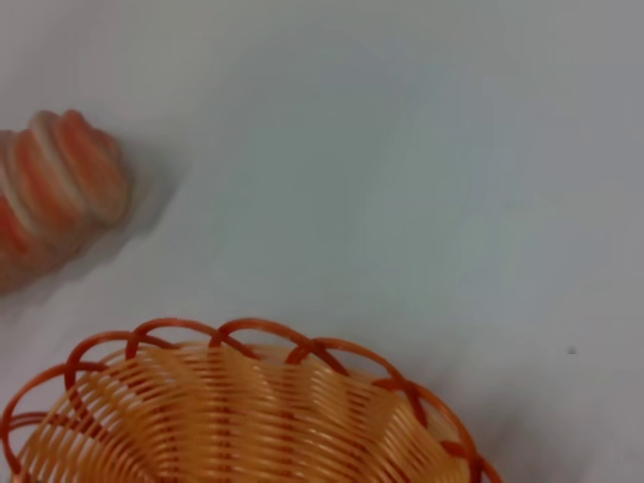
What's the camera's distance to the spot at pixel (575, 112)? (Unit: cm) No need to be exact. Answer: It's roughly 24 cm from the lens.
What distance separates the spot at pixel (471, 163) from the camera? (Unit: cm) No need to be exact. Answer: Around 24 cm.
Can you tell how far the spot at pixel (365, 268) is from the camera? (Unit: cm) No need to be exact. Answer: I'd say 24 cm.
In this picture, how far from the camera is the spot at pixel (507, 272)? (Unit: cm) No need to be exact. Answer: I'd estimate 22 cm.
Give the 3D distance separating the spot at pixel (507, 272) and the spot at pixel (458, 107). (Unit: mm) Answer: They're about 75 mm apart.
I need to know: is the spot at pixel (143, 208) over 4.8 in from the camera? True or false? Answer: True
